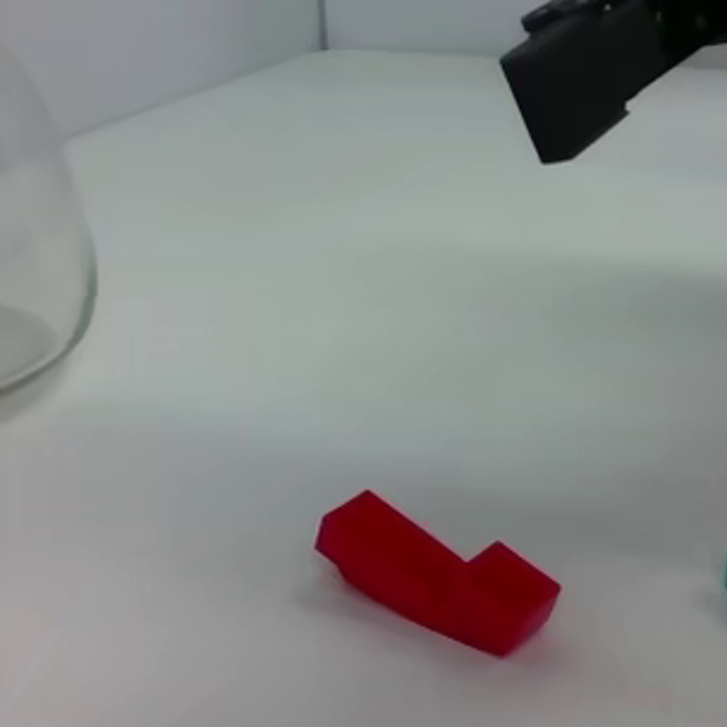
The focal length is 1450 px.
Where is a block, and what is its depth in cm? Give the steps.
Pixel: (438, 570)
Opposite edges: (320, 528), (547, 619)
Apparent size = √((547 − 320)² + (619 − 528)²) = 245 px
Physical size ≈ 5.0 cm
Distance from the camera = focal length × physical size ÷ apparent size = 1450 × 5.0 ÷ 245 = 29.6 cm
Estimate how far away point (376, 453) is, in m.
0.365
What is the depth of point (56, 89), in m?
0.685
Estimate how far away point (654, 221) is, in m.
0.535
